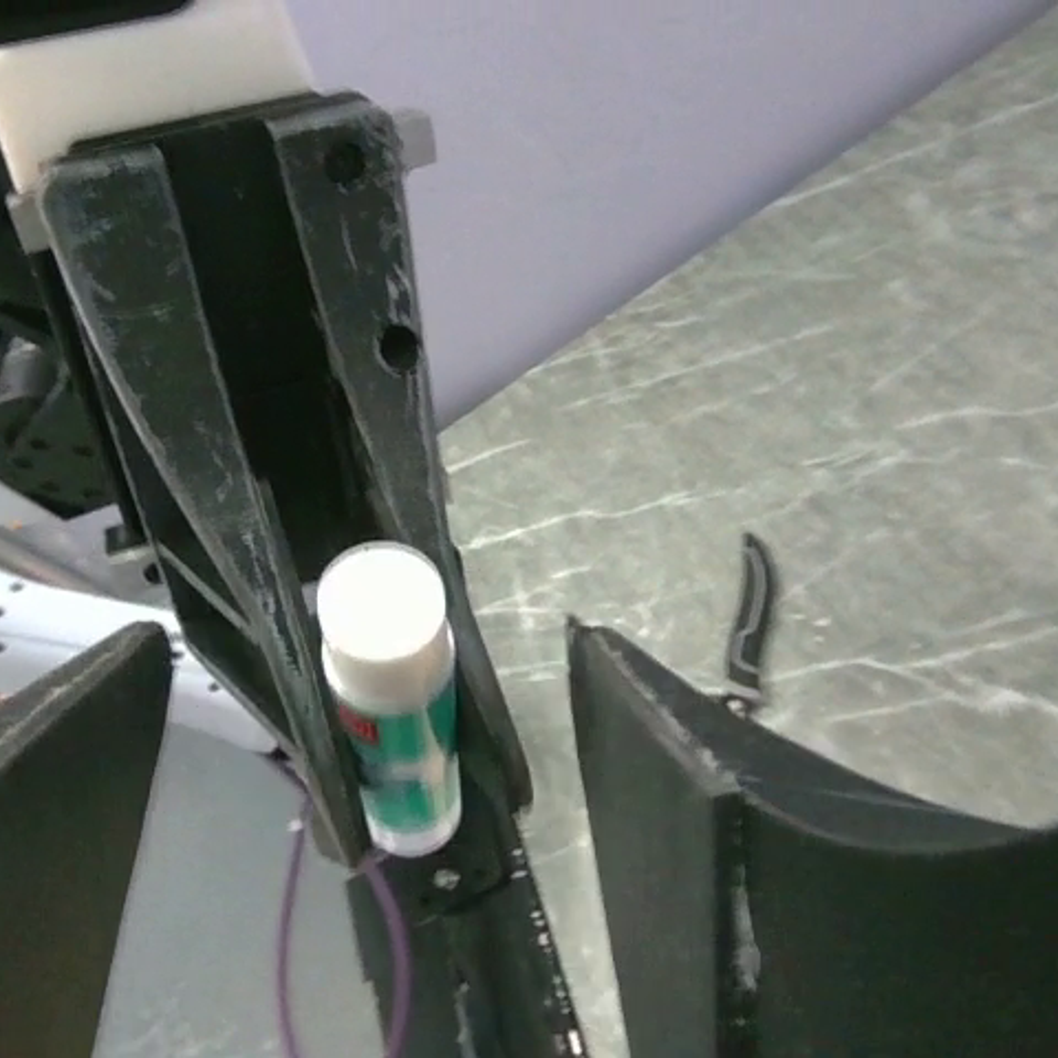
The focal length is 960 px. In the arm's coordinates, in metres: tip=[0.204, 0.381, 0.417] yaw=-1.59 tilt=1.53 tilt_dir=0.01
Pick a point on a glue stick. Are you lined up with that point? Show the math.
Glue stick: pixel (389, 651)
Where the gripper would land if lowered vertically: (938, 1031)
Offset right in the image: about 0.013 m (measured parallel to the ground, though from here the point appears left of the landing spot)
Offset up in the image: about -0.012 m (measured parallel to the ground, though from here the point appears above the landing spot)
Image right, in the arm's axes = (cos(yaw), sin(yaw)) = (cos(-1.59), sin(-1.59)) = (-0.019, -1.000)
Image up, in the arm's axes = (-sin(yaw), cos(yaw)) = (1.000, -0.019)
Move = offset right * image right + offset up * image up = 0.013 * (-0.019, -1.000) + (-0.012) * (1.000, -0.019) = (-0.012, -0.013) m
New position = tip + move = (0.204, 0.381) + (-0.012, -0.013) = (0.192, 0.368) m
Length of the move = sqrt((-0.012)^2 + (-0.013)^2) = 0.018 m
Lined up (within 0.02 m)? 0.018 < 0.02, so yes
